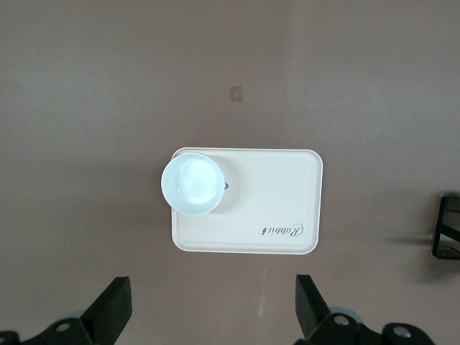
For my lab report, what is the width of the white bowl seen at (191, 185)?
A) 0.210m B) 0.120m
B
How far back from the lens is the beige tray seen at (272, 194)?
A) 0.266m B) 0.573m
B
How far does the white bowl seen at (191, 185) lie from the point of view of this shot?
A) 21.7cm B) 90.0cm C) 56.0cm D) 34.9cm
C
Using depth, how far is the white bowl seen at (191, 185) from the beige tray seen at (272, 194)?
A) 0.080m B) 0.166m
B
